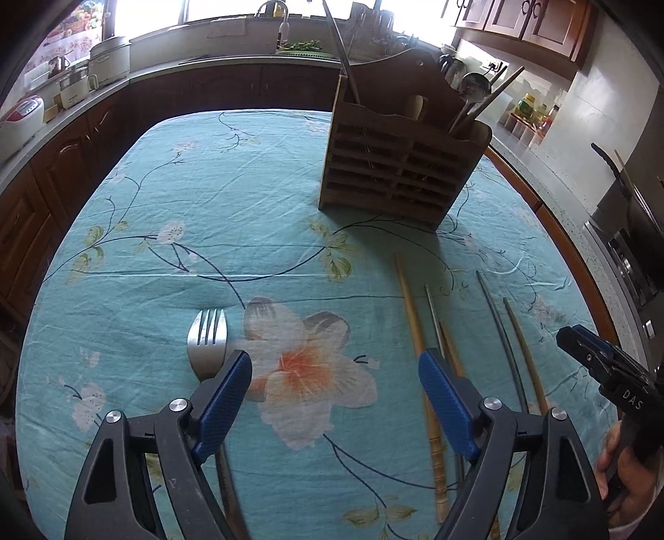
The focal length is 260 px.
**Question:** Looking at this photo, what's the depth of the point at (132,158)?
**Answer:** 0.300 m

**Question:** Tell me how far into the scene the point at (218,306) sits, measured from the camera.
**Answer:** 0.192 m

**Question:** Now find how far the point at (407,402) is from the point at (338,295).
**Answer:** 0.102 m

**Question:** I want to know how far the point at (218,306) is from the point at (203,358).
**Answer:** 0.045 m

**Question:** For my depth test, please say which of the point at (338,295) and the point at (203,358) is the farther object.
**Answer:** The point at (338,295)

